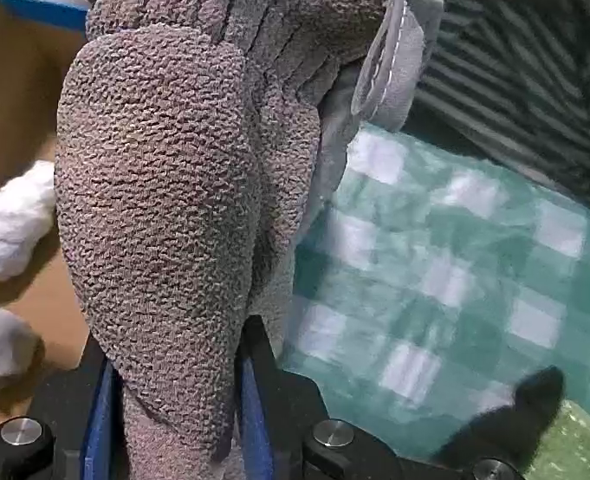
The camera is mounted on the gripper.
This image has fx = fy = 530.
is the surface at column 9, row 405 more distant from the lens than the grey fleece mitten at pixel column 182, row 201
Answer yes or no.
Yes.
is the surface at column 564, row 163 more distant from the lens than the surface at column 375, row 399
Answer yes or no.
Yes.
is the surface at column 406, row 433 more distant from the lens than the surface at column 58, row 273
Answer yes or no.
No.
